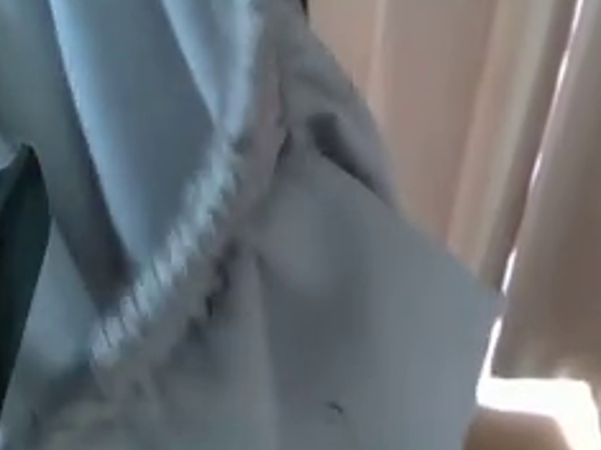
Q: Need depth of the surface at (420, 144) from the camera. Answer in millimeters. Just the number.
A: 941
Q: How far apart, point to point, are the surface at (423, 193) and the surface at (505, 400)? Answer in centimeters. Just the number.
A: 32.1
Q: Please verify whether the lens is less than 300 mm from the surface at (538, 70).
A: No.
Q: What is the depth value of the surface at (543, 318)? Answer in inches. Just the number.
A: 39.7
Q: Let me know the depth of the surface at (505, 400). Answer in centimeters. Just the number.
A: 111.6
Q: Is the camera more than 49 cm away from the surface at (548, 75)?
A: Yes.
